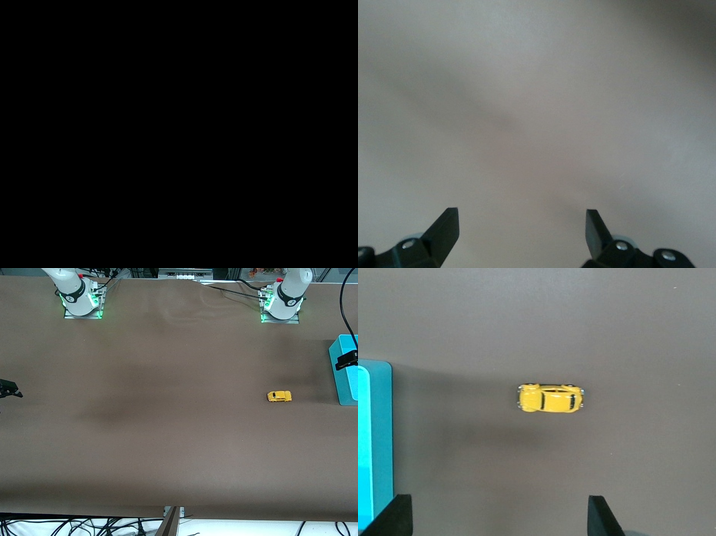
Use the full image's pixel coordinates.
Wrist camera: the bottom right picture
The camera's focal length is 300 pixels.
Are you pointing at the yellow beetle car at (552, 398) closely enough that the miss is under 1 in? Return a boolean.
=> false
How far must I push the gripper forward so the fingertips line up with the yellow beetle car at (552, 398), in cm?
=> 29.4 cm
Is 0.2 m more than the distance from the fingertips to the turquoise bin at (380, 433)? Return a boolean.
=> false
